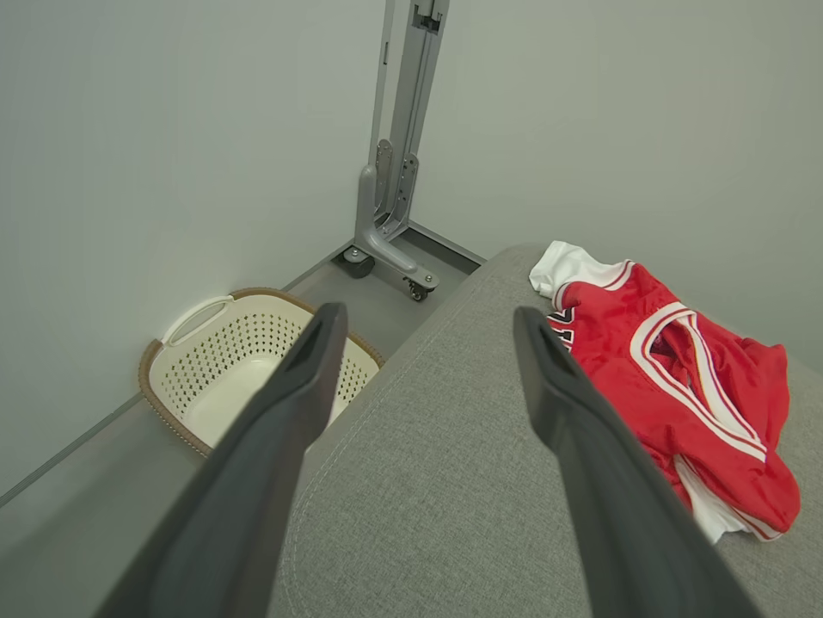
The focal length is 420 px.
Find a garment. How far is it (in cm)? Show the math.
Position in the image: (691, 387)
Edges: (611, 264), (798, 513)
Size in pixels = √((798 − 611)² + (513 − 264)²) = 311 px
Actual size ≈ 25.0 cm
Distance from the camera = focal length × actual size ÷ size in pixels = 420 × 25.0 ÷ 311 = 33.8 cm
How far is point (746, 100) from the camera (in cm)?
50.6
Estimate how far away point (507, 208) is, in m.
0.788
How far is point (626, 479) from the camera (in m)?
0.067
